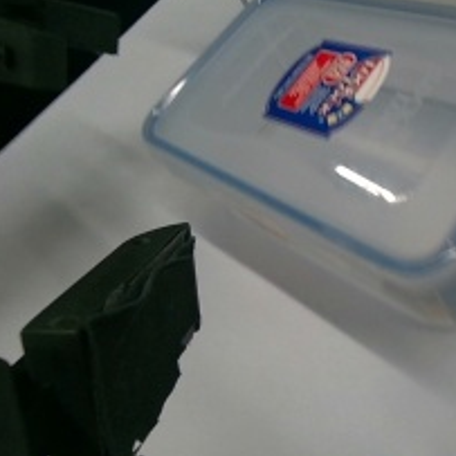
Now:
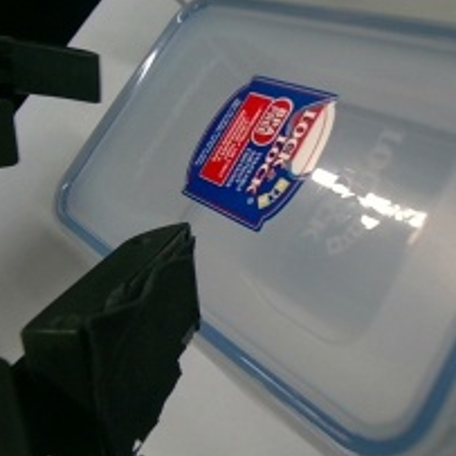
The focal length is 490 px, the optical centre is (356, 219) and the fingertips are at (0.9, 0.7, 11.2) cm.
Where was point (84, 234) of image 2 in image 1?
[169, 149]
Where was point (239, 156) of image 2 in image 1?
[311, 91]
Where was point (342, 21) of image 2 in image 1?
[394, 6]
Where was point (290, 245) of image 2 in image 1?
[352, 148]
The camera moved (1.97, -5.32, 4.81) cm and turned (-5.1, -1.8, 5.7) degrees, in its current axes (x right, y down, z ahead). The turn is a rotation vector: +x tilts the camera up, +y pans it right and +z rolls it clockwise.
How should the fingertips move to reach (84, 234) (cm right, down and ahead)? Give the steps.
In image 1: (169, 149)
Lens distortion: small
Corrected for the turn = (169, 149) rotated by (5.1, 1.8, -5.7) degrees = (176, 123)
Shift in y = 123 - 234 = -111 px
Pixels from centre = 123 - 219 = -96 px
Depth = (focal length * move down - pixels from centre * move ahead) / shift = (490 * (-5.32) - (-96) * 4.81) / (-111) = (-2606.8 - (-461.76)) / (-111) = -2145.04 / (-111) = 19.3 cm
Right of the camera = (x - centre x) * depth / focal length = (84 - 356) * 19.3 / 490 = -10.7 cm
Down from the camera = (y - centre y) * depth / focal length = (234 - 219) * 19.3 / 490 = 0.6 cm
From the fingertips = (right, down, depth) - fingertips = (-10.7, 0.6, 19.3) - (0.9, 0.7, 11.2) = (-11.6, -0.1, 8.1) cm
Between the fingers? no
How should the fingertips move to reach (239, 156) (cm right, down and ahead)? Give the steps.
In image 1: (311, 91)
Lens distortion: small
Corrected for the turn = (311, 91) rotated by (5.1, 1.8, -5.7) degrees = (310, 48)
Shift in y = 48 - 156 = -108 px
Pixels from centre = 48 - 219 = -171 px
Depth = (focal length * move down - pixels from centre * move ahead) / shift = (490 * (-5.32) - (-171) * 4.81) / (-108) = (-2606.8 - (-822.51)) / (-108) = -1784.29 / (-108) = 16.5 cm
Right of the camera = (x - centre x) * depth / focal length = (239 - 356) * 16.5 / 490 = -3.9 cm
Down from the camera = (y - centre y) * depth / focal length = (156 - 219) * 16.5 / 490 = -2.1 cm
From the fingertips = (right, down, depth) - fingertips = (-3.9, -2.1, 16.5) - (0.9, 0.7, 11.2) = (-4.8, -2.8, 5.3) cm
Between the fingers? no
